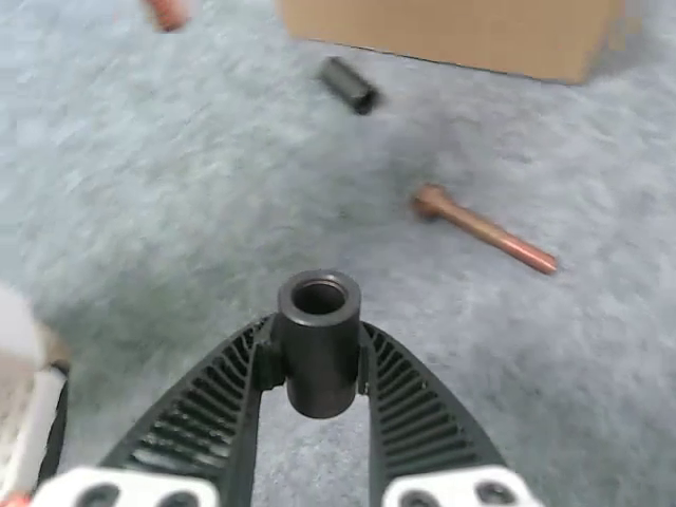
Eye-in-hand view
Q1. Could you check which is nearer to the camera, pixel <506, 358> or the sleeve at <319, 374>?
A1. The sleeve at <319, 374>

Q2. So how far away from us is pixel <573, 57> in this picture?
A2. 25.9 cm

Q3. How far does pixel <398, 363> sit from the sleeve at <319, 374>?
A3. 2.0 cm

